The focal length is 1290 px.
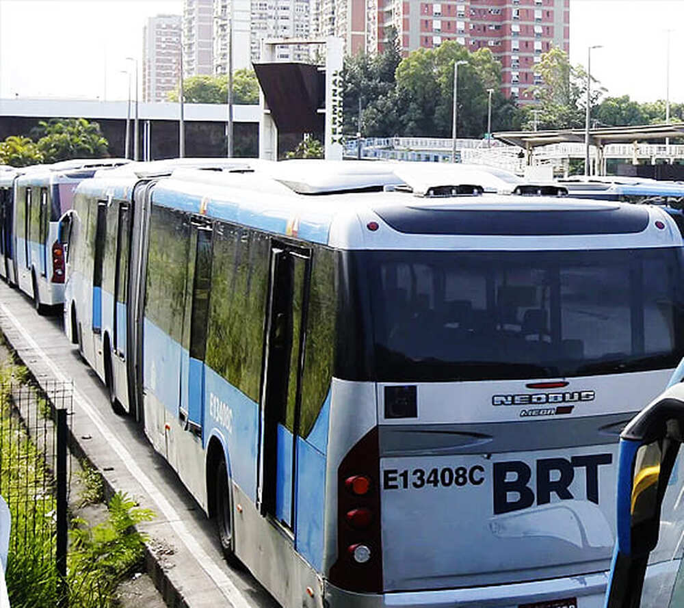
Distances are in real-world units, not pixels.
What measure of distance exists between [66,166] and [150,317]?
593 inches

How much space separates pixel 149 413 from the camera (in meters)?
11.8

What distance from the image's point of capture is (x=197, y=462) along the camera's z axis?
374 inches

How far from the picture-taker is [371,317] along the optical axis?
6223mm

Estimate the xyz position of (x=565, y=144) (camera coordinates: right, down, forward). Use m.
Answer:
(10.54, -7.52, 61.09)

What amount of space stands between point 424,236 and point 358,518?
4.59 ft

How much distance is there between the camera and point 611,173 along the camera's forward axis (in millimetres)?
74688

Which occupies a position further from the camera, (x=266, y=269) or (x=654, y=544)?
(x=266, y=269)

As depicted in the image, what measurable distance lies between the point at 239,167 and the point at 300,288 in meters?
6.52

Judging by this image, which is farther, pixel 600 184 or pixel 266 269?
pixel 600 184

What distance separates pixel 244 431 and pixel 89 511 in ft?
10.5

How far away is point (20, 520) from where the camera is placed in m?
8.92

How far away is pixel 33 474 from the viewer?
10.9 meters

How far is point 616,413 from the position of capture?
6.58 m

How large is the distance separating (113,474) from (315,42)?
1686 inches

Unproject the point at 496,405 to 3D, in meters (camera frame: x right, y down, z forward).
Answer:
(0.76, 0.50, 6.34)

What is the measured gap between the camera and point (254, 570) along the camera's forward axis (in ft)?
26.1

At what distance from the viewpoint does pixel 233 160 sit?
14.0m

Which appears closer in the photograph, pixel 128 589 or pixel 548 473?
pixel 548 473

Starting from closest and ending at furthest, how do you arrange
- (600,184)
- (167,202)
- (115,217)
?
1. (167,202)
2. (115,217)
3. (600,184)

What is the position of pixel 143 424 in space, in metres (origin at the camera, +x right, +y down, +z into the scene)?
(-1.90, 1.15, 12.37)

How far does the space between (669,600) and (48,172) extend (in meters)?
23.2

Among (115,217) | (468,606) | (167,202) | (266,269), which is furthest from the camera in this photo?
(115,217)
